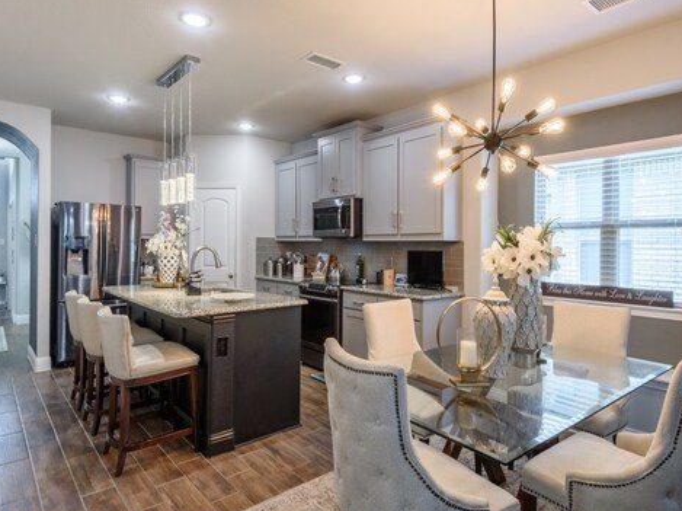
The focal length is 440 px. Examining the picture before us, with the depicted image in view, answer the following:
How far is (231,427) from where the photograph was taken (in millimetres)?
2974

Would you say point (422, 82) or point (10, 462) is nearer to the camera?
point (10, 462)

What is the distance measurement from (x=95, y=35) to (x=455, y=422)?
332cm

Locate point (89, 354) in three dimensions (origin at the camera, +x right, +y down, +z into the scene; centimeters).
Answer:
(-178, 70, 314)

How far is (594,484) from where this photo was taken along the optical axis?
62.2 inches

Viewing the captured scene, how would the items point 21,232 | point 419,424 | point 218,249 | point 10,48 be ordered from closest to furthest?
point 419,424
point 10,48
point 218,249
point 21,232

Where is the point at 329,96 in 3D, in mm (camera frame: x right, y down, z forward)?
(-116, -1566, 4338)

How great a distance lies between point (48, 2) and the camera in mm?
2605

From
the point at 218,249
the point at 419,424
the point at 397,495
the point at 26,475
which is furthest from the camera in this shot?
the point at 218,249

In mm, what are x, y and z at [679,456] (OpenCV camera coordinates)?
(1096, 648, 1448)

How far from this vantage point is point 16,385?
13.8 feet

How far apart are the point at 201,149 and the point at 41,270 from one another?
2.34 meters

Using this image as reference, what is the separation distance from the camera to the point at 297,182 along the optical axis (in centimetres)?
571

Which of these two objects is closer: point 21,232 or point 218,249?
point 218,249

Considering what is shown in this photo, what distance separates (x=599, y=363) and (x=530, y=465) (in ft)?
3.10

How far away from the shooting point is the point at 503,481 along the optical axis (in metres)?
2.32

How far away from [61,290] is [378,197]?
3.50 m

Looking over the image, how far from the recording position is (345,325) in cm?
452

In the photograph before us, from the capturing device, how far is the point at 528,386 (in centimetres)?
201

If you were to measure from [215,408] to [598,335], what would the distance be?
246 centimetres

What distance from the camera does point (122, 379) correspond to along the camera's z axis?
105 inches

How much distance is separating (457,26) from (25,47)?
10.2 feet

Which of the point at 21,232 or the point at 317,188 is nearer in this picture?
the point at 317,188
